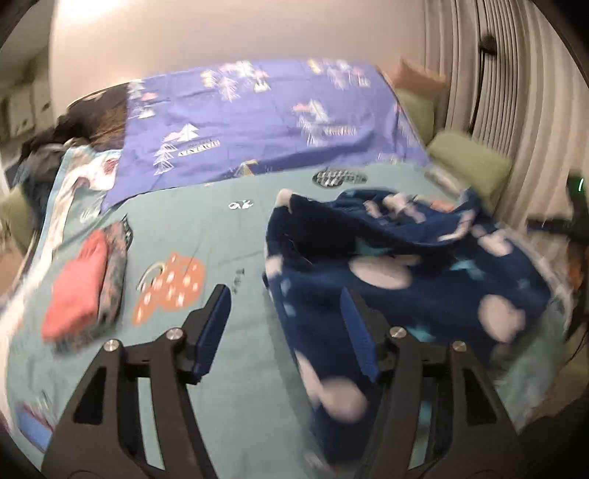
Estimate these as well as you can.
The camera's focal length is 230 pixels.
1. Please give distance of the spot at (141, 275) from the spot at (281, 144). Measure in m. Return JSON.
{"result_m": 0.646}
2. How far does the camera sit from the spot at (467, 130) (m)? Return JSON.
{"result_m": 1.014}
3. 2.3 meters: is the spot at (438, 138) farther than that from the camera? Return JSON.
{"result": false}
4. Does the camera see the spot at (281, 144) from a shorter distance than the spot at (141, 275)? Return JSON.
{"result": false}
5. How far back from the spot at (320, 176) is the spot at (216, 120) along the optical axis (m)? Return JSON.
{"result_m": 0.319}
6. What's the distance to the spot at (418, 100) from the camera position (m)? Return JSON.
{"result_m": 1.102}
